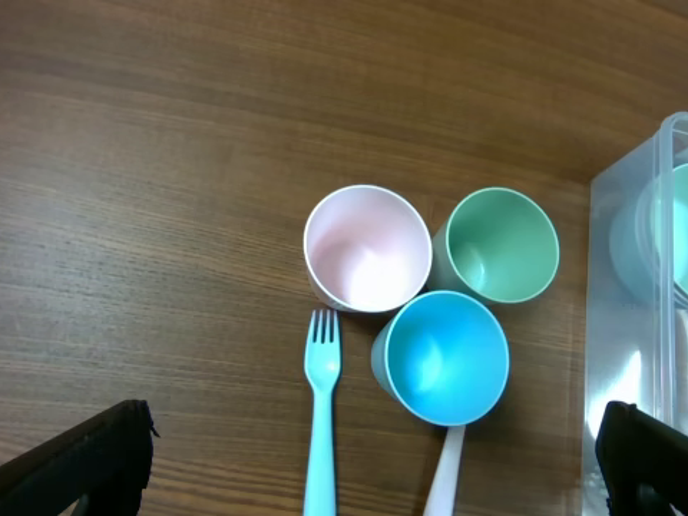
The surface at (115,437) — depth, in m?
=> 0.086 m
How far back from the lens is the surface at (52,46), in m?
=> 0.359 m
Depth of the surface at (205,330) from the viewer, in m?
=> 0.327 m
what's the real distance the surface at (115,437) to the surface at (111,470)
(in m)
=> 0.006 m
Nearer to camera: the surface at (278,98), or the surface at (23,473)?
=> the surface at (23,473)
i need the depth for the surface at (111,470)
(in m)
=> 0.084 m
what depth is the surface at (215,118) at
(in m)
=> 0.365 m
